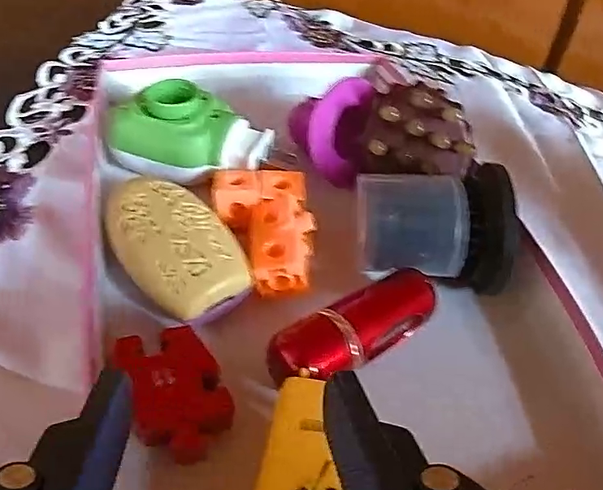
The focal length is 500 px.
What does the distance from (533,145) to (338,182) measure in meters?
0.192

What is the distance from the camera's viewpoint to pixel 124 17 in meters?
0.379

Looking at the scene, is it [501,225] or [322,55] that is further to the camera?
[322,55]

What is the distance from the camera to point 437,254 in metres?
0.193

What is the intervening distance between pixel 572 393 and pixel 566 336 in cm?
2.4

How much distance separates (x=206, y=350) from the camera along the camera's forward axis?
0.161 m

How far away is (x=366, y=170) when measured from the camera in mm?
237

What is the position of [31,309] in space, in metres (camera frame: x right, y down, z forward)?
(-0.107, 0.026, 0.177)

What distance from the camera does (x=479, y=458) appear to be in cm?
16.5

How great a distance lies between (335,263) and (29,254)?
0.135 m

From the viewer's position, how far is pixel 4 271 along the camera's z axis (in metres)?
0.187

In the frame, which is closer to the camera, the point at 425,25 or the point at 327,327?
the point at 327,327

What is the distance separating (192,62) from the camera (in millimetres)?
283

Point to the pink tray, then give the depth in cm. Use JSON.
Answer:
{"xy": [600, 357], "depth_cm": 17.0}

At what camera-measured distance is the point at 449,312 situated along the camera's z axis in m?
0.210

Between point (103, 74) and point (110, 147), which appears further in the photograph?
point (103, 74)

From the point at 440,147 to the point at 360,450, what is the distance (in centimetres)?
17.1

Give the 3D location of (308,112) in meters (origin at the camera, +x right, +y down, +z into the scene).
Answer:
(0.004, -0.066, 0.246)
